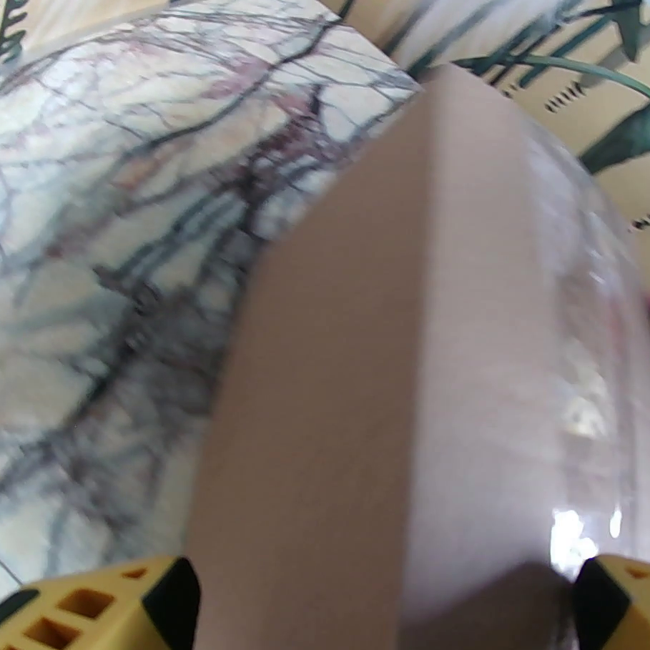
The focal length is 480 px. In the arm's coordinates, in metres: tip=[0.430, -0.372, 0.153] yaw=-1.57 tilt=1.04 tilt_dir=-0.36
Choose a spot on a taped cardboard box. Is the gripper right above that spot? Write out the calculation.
Taped cardboard box: pixel (440, 420)
Spot straight below the gripper: (361, 571)
Gap right in the image ~ 0.006 m
Gap up in the image ~ 0.029 m
Image right, in the arm's axes = (cos(yaw), sin(yaw)) = (cos(-1.57), sin(-1.57)) = (0.001, -1.000)
Image up, in the arm's axes = (-sin(yaw), cos(yaw)) = (1.000, 0.001)
Move = gap right * image right + gap up * image up = 0.006 * (0.001, -1.000) + 0.029 * (1.000, 0.001) = (0.029, -0.006) m
Goal = tip + move = (0.430, -0.372) + (0.029, -0.006) = (0.459, -0.378) m
Length of the move = sqrt(0.029**2 + (-0.006)**2) = 0.030 m
Lined up (within 0.02 m)? 0.030 >= 0.02, so no
